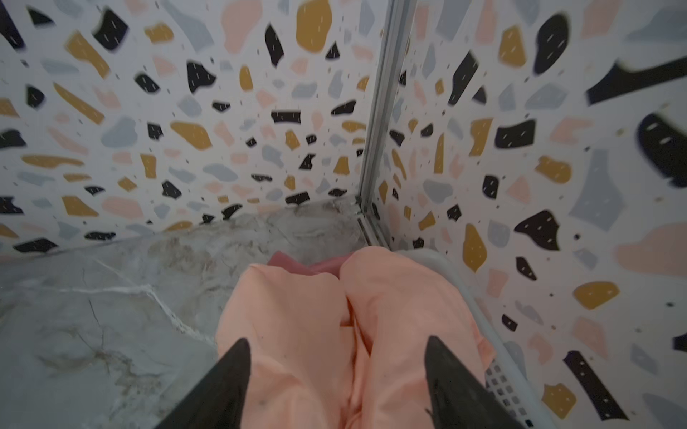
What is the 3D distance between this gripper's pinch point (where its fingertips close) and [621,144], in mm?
256

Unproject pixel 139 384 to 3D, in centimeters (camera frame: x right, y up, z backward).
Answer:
(-27.8, -22.5, -33.7)

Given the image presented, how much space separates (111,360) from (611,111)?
631mm

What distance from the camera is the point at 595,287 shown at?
213 mm

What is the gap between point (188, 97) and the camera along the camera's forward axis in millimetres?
365

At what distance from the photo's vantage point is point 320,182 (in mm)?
564

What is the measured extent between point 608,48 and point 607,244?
144mm

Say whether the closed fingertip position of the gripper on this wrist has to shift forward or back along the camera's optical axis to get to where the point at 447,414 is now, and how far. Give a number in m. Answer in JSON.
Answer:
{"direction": "back", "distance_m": 0.017}

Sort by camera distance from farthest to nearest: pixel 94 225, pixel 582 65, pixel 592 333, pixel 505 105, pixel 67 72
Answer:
pixel 94 225
pixel 67 72
pixel 505 105
pixel 592 333
pixel 582 65

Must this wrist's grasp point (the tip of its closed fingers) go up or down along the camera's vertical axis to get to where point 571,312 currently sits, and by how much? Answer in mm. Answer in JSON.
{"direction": "down", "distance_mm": 40}

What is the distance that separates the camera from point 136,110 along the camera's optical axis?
1.174 ft

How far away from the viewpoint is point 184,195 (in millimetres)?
481

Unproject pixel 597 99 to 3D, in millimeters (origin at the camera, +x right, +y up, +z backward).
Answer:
(208, 85, -193)

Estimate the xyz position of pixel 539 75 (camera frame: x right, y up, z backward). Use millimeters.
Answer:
(189, 121, -227)

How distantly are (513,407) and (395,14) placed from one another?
51.7 centimetres

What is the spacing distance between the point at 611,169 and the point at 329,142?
15.68 inches

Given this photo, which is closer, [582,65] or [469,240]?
[582,65]

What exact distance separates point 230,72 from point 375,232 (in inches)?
16.16

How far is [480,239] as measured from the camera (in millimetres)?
320

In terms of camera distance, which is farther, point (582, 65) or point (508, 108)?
point (508, 108)

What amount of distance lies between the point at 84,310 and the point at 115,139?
0.870 ft

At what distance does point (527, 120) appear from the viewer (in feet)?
0.798

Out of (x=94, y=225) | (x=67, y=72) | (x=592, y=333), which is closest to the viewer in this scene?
(x=592, y=333)

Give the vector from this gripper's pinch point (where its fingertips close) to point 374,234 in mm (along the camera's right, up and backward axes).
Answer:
(85, 1, -472)

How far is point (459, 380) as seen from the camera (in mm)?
71

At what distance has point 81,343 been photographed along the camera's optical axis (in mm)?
363
